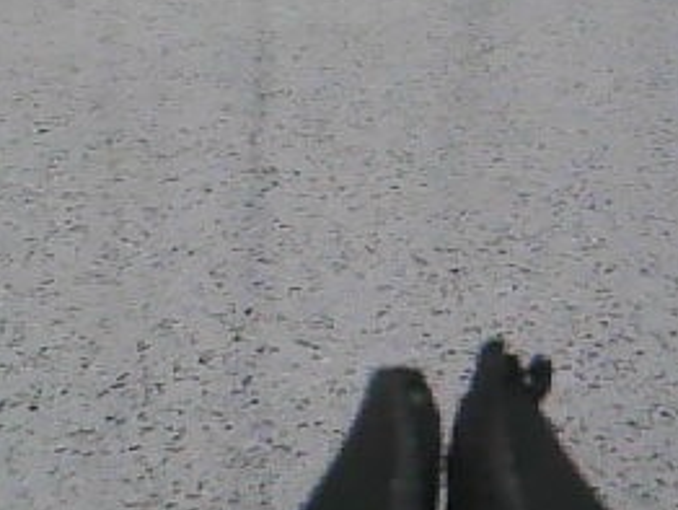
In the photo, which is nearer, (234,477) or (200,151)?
(234,477)

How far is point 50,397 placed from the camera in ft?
0.962

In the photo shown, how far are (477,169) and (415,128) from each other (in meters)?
0.039

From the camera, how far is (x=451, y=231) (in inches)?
14.20

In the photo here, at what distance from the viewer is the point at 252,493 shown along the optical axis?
10.37 inches

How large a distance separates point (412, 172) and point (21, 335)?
13.3 cm

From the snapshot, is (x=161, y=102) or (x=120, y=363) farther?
(x=161, y=102)

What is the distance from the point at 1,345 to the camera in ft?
1.024

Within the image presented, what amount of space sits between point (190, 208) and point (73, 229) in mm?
33

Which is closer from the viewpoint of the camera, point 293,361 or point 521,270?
point 293,361

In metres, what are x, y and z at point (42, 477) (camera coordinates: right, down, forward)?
(-0.058, 0.043, 0.269)

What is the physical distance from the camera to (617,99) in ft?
1.478

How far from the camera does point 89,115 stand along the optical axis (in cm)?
43.5

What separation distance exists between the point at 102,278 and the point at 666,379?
144 mm

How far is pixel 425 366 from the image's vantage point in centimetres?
30.2

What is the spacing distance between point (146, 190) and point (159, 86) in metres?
0.085

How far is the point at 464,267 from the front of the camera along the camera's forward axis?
343mm

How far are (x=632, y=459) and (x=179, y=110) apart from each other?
22.4 cm

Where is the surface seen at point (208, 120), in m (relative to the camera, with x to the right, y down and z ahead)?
(-0.044, -0.045, 0.430)

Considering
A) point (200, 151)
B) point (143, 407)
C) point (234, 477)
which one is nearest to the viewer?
point (234, 477)

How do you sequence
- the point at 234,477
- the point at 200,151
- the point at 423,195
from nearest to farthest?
the point at 234,477, the point at 423,195, the point at 200,151

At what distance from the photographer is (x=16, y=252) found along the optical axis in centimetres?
35.1

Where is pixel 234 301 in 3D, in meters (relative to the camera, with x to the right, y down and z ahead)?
(-0.026, 0.011, 0.327)
